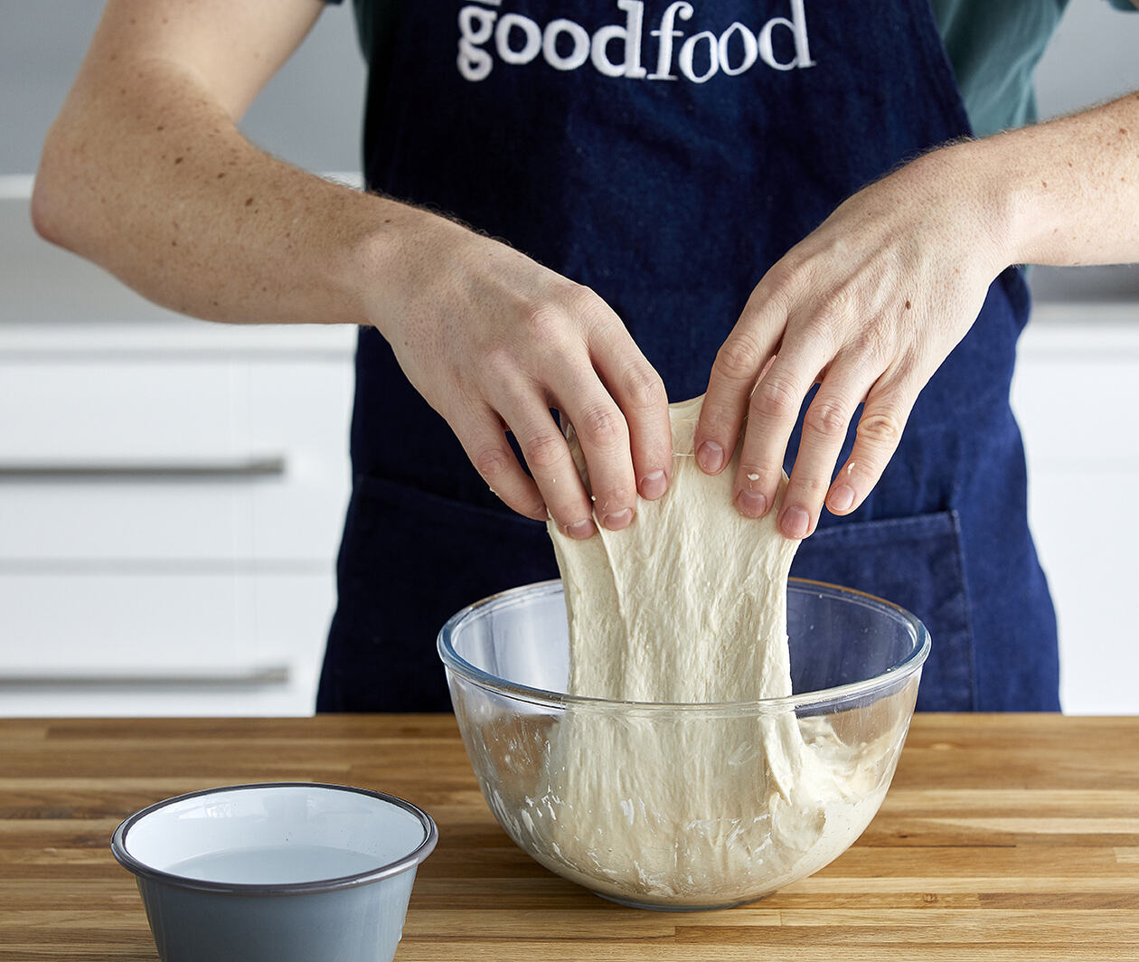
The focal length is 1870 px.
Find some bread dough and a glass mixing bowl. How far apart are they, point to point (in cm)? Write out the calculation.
Bread dough: pixel (703, 757), depth: about 85.2 cm
Glass mixing bowl: pixel (684, 757), depth: about 85.4 cm
Gap in the image plane: about 0.8 cm
Depth gap = 85.4 - 85.2 = 0.2 cm
Straight-line distance = sqrt(gap in the image plane^2 + depth gap^2) = sqrt(0.8^2 + 0.2^2) = 0.8 cm
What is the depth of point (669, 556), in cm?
92.0
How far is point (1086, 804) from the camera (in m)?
0.995
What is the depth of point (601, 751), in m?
0.865
